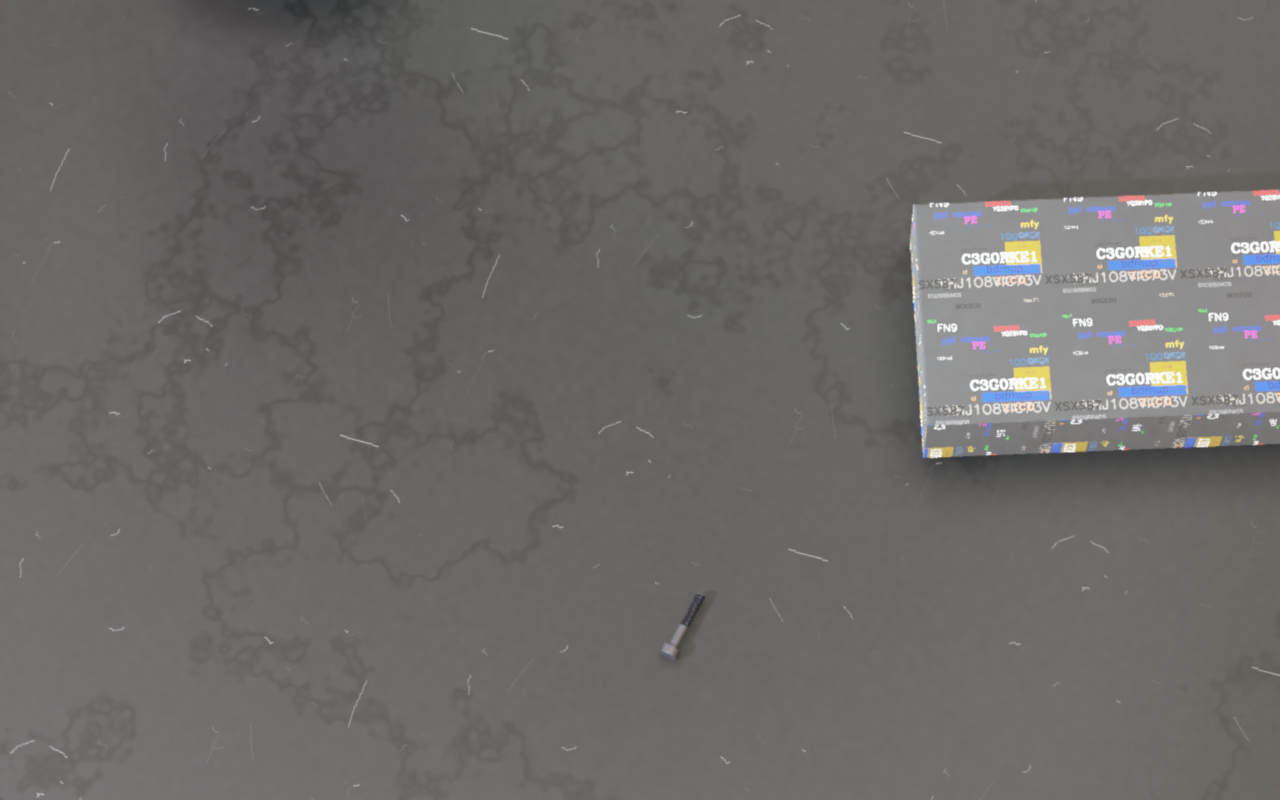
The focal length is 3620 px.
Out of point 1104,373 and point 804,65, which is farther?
point 804,65

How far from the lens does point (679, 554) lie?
1.38 metres

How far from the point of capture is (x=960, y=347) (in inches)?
53.78

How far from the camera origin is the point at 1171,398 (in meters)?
1.36

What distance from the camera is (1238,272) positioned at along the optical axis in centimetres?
137.3

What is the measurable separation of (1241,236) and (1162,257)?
0.103 feet

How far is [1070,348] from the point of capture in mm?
1364

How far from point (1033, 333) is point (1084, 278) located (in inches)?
1.17

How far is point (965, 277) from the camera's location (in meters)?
1.38

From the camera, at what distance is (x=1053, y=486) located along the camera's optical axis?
4.551ft

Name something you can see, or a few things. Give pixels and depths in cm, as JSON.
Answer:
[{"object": "bolt", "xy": [682, 629], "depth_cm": 136.7}]

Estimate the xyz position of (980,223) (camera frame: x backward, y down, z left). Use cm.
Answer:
(-138.3, -6.7, -13.0)

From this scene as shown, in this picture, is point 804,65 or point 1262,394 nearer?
point 1262,394

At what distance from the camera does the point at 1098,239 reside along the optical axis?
1.38 metres

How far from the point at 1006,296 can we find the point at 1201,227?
8.0 centimetres

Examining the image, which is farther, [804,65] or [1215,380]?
[804,65]

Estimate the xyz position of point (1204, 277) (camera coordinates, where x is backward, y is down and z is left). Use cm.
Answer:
(-137.2, -4.6, -21.4)

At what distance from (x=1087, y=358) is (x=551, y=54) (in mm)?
256
